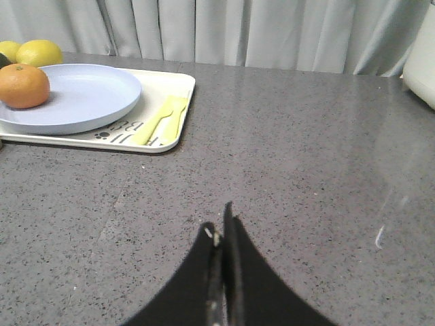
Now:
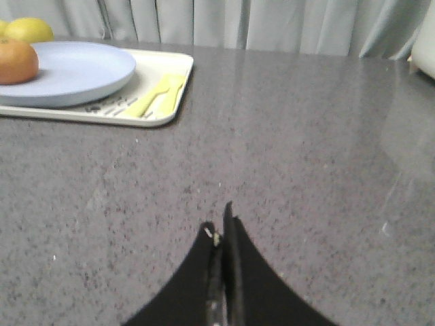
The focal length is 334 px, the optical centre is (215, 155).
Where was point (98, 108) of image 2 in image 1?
[107, 134]
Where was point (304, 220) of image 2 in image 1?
[295, 249]
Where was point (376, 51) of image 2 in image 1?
[371, 67]
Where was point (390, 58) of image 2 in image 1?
[383, 75]
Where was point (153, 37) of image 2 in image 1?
[156, 54]
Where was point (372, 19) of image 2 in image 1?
[366, 37]
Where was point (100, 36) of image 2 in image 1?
[106, 53]
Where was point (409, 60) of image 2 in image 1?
[401, 77]
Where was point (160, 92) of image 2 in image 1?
[164, 115]
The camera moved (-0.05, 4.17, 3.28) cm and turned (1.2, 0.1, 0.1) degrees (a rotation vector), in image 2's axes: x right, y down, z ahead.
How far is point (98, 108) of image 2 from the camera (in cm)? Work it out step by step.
Match in image 1: (107, 134)
Lens distortion: small
With the camera's turn undone = (107, 134) rotated by (-1.2, -0.1, -0.1) degrees = (106, 141)
Shift in y = 141 - 108 = 33 px
Pixels from centre = 141 - 155 = -14 px
Depth = (focal length · move down - pixels from centre · move ahead) / shift = (334 · 4.17 - (-14) · 3.28) / 33 = (1392.78 - (-45.92)) / 33 = 1438.7 / 33 = 43.6 cm
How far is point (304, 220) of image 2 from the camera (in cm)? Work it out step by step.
Match in image 1: (295, 249)
Lens distortion: small
With the camera's turn undone = (295, 249) rotated by (-1.2, -0.1, -0.1) degrees = (295, 256)
Shift in y = 256 - 220 = 36 px
Pixels from centre = 256 - 155 = 101 px
Depth = (focal length · move down - pixels from centre · move ahead) / shift = (334 · 4.17 - 101 · 3.28) / 36 = (1392.78 - 331.28) / 36 = 1061.5 / 36 = 29.5 cm
